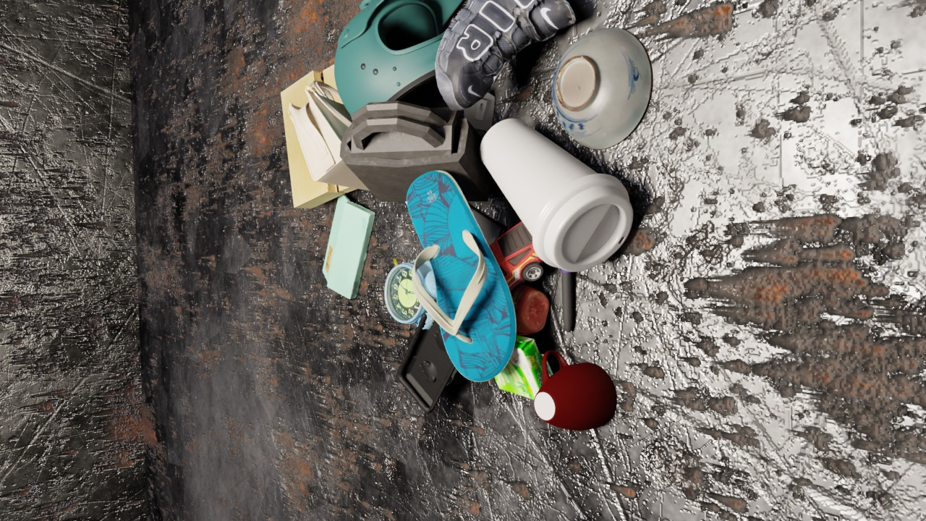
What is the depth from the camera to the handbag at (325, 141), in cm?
111.7
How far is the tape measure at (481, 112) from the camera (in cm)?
99.2
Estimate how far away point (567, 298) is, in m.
0.89
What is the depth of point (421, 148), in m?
0.90
